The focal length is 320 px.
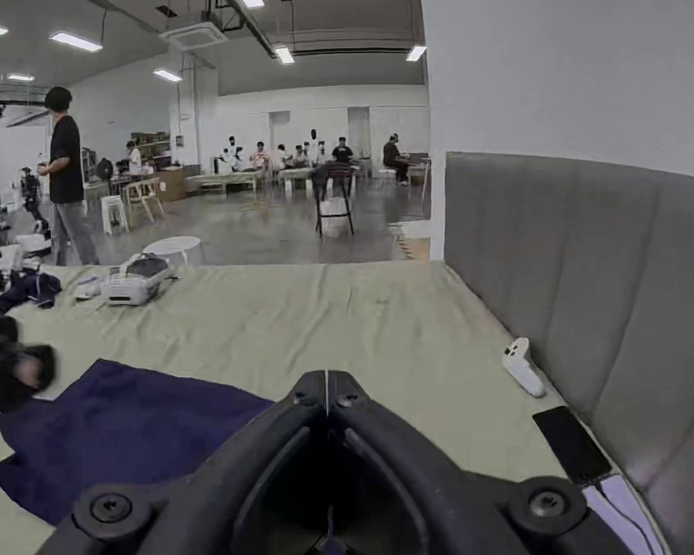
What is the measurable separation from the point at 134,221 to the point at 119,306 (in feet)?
14.49

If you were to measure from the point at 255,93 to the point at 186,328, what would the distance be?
26.011ft

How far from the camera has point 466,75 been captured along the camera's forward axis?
839mm

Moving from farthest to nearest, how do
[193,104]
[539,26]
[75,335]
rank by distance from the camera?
[193,104] > [75,335] > [539,26]

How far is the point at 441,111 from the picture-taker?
116.7 cm

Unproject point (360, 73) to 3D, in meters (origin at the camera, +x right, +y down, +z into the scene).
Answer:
(0.389, -5.067, 6.777)

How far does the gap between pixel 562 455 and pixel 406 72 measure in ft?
27.73

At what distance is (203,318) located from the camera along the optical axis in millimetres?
742

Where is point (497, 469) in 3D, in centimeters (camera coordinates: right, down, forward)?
(20.2, 26.2, 34.9)

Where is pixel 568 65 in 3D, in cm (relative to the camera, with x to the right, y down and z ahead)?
(39.8, -34.9, 37.5)

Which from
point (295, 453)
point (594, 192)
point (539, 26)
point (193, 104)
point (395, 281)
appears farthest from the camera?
point (193, 104)

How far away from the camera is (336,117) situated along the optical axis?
7.04 m

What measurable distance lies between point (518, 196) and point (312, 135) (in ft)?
24.41

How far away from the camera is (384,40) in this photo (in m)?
6.68

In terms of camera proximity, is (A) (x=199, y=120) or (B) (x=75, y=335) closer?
(B) (x=75, y=335)

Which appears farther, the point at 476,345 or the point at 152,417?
the point at 476,345

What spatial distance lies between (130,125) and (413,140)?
767.7 cm

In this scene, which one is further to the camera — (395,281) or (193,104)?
(193,104)

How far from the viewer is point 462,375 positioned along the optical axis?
0.54m

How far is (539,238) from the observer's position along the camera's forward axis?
50.1cm

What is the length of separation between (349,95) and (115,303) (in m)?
7.69

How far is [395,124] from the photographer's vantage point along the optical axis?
708.4 centimetres

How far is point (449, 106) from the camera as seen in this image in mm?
1055
